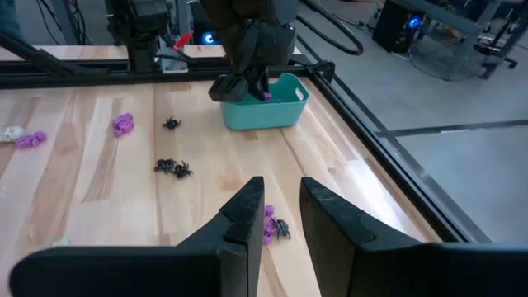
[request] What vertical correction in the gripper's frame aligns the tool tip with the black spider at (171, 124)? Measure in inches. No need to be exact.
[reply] 3 inches down
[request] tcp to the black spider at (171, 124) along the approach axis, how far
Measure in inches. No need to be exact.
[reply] approximately 13 inches
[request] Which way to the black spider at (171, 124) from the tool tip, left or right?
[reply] left
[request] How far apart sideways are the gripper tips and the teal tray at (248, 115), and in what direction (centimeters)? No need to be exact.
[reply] 3 centimeters left
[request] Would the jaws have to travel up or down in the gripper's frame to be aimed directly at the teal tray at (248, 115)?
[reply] down
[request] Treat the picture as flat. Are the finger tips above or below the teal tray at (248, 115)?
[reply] below
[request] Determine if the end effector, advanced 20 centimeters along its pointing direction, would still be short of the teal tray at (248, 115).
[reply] yes
